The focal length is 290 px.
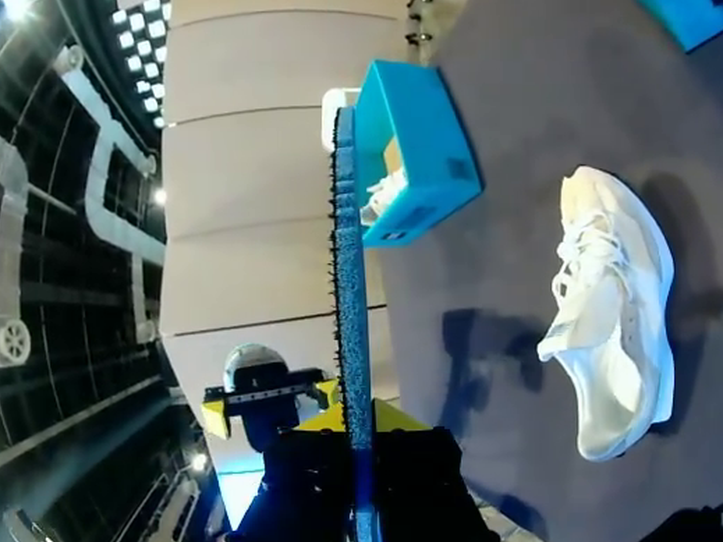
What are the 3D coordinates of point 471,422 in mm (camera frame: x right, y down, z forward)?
(237, 322, 536)

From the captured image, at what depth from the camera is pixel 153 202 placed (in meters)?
4.87

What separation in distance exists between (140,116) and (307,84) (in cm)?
494.8

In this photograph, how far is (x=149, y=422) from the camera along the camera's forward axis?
4.34 meters

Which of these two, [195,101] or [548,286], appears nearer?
[548,286]

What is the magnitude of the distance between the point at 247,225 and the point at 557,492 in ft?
6.54

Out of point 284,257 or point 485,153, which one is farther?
point 284,257

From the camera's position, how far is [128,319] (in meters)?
4.48

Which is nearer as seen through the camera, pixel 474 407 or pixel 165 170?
pixel 474 407

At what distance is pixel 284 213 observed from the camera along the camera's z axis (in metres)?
1.89

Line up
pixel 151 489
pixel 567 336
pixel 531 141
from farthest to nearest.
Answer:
1. pixel 151 489
2. pixel 531 141
3. pixel 567 336

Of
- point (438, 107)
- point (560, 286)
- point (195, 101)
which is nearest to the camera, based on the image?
point (560, 286)

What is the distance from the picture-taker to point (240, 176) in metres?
1.76

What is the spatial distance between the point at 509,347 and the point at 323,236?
160.0 cm

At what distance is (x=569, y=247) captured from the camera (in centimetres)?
21.9

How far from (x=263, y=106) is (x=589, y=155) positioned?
1980mm

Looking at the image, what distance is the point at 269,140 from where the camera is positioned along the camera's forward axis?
1767 millimetres

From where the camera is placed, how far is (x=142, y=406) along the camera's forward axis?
14.002 ft

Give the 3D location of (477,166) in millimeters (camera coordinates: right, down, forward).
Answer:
(198, -184, 458)

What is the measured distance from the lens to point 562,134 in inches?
10.88

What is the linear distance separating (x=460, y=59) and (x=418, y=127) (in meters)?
0.18

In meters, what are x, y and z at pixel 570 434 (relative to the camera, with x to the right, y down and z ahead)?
(0.294, 0.221, 0.285)

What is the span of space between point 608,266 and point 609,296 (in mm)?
30
